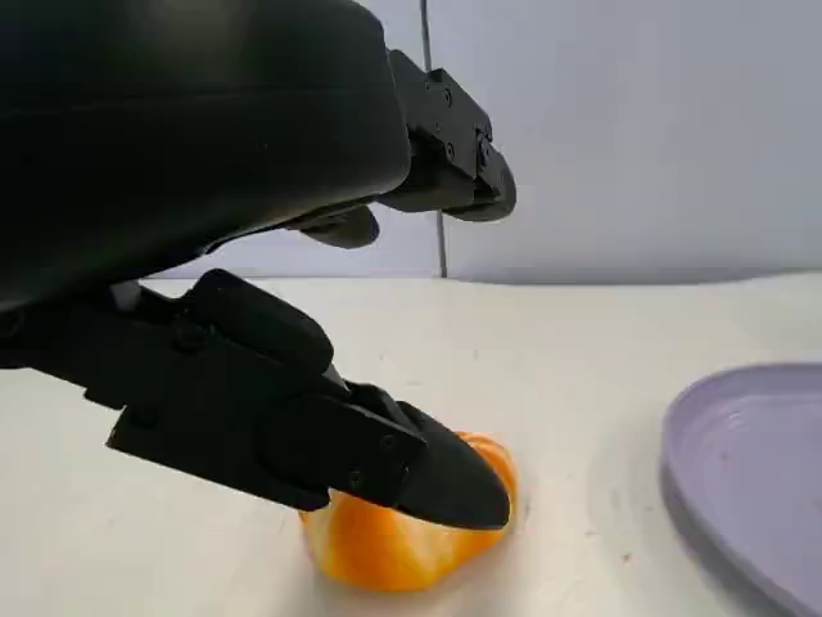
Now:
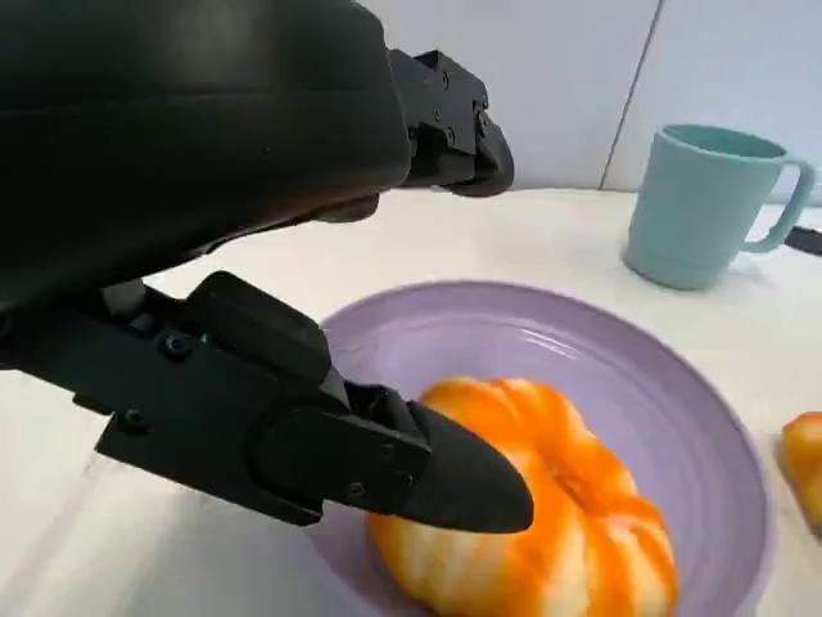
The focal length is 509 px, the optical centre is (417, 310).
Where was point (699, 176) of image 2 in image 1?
out of view
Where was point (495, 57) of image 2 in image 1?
[727, 176]
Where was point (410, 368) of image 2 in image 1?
[747, 458]
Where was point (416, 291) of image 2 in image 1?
[727, 387]
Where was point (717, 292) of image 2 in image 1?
out of view
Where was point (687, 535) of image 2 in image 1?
out of view
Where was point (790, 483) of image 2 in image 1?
out of view
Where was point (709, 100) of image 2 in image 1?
out of view
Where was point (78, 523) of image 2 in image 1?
[519, 586]
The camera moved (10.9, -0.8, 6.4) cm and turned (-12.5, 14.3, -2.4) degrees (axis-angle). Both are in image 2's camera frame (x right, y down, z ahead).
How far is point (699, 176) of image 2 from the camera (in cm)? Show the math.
Same point in image 1: out of view, so can't triangulate
Depth ≈ 30.9 cm
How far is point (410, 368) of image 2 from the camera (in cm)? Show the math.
Same point in image 1: (747, 458)
Lens distortion: small
Corrected for the turn = (747, 458) rotated by (12.5, -14.3, 2.4) degrees = (577, 342)
Parallax in x = 577 - 410 = 167 px
Pixels from centre = 577 - 417 = 160 px
Depth = (focal length · move right - pixels from centre · move ahead) / parallax = (509 · 10.9 - 160 · 6.4) / 167 = (5548.1 - 1024) / 167 = 4524.1 / 167 = 27.1 cm
